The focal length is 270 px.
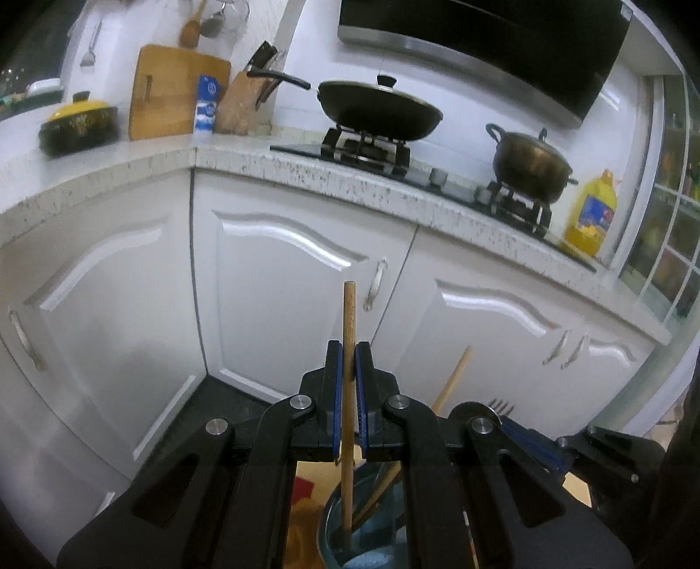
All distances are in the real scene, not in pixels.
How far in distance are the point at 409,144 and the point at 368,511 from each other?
3.246 ft

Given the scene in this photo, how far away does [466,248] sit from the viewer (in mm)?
421

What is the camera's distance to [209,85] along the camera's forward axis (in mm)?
565

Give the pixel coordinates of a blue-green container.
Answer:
(328,529)

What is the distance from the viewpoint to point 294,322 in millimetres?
582

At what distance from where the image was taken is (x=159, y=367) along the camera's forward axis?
1.734 ft

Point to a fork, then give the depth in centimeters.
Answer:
(500, 405), 58.4 centimeters

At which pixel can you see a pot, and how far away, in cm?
(530, 168), 50.3 cm

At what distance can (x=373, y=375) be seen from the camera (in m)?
0.096

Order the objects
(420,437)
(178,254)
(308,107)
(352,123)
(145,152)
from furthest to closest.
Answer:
(308,107) → (352,123) → (178,254) → (145,152) → (420,437)

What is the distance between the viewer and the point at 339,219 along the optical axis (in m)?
0.445

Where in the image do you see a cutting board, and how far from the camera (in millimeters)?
(175, 91), 500 millimeters

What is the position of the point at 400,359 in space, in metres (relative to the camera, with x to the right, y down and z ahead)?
(0.120, 0.160, 0.571)

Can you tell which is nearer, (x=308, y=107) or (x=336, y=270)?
(x=336, y=270)

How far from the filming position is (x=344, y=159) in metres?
0.492

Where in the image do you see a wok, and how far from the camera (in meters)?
(378, 109), 0.489 meters

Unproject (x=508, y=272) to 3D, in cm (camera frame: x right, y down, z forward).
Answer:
(29.1, -2.6, 42.0)

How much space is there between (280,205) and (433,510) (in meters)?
0.476

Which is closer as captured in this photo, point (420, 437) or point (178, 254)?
point (420, 437)

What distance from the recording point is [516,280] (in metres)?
0.423

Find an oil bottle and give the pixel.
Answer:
(590,215)

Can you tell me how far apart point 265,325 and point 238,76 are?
0.767 metres

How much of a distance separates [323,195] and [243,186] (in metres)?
0.158
